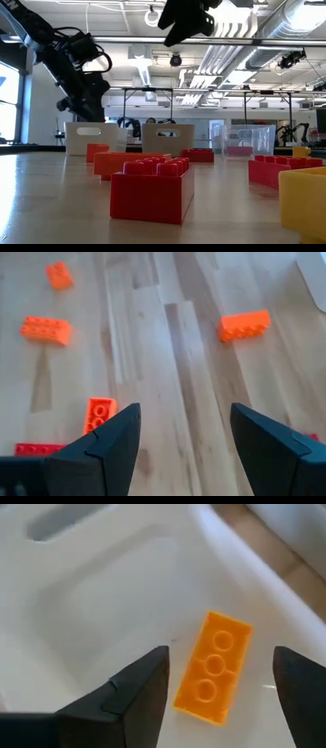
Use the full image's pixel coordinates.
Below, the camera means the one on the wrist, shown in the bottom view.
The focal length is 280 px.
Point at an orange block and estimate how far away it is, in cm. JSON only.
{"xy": [214, 667], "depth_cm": 16.9}
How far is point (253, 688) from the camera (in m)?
0.19
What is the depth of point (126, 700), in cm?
6.4
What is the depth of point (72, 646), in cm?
19.1
